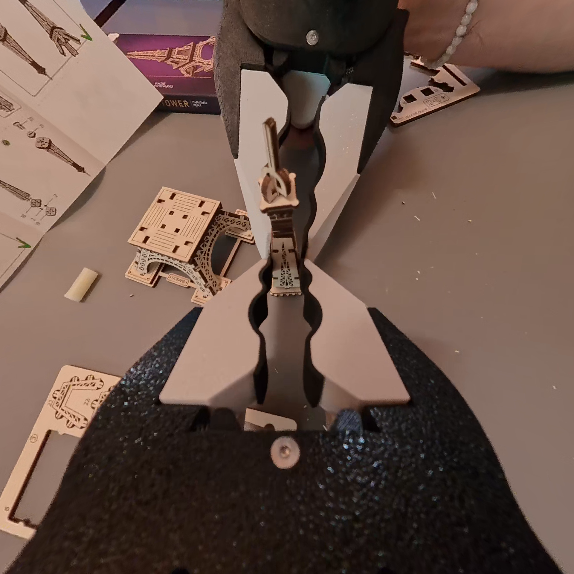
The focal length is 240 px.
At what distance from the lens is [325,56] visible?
12.0 cm

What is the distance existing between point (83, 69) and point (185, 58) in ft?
0.313

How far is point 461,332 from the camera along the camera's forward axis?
0.160m

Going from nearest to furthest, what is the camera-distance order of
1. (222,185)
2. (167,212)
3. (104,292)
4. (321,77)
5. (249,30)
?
(249,30) < (321,77) < (167,212) < (104,292) < (222,185)

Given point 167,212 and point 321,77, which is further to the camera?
point 167,212

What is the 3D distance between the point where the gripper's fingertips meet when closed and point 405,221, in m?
0.107

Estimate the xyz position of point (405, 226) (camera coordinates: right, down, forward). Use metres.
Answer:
(0.093, -0.048, 0.188)

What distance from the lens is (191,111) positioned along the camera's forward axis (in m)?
0.244

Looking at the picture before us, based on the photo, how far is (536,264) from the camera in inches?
6.72

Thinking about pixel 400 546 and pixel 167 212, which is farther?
pixel 167 212

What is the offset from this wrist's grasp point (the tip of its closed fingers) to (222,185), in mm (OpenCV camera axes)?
(-58, -75, 61)

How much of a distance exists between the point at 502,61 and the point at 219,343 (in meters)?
0.320

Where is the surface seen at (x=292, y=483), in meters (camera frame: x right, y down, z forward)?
(0.001, 0.037, 0.046)

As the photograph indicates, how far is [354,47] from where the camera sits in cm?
11.6

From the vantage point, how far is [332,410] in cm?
7.1

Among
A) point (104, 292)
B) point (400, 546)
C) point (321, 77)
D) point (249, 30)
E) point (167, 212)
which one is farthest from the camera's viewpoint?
point (104, 292)

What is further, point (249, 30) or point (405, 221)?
point (405, 221)

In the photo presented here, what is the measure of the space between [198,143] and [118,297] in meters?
0.160

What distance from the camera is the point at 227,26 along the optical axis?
0.116 metres

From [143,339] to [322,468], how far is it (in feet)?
0.546

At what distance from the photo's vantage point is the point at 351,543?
0.039 metres

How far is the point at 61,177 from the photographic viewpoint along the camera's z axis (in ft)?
0.666

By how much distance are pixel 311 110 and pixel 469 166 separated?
0.480 feet

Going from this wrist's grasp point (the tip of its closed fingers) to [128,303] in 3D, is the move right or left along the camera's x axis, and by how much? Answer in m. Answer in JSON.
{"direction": "left", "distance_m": 0.120}

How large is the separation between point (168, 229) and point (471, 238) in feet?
0.714

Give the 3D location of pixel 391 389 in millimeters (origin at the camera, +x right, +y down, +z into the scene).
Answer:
(29, 28, 67)

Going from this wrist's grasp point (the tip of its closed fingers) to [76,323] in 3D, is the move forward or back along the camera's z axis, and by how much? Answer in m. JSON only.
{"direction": "forward", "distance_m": 0.028}
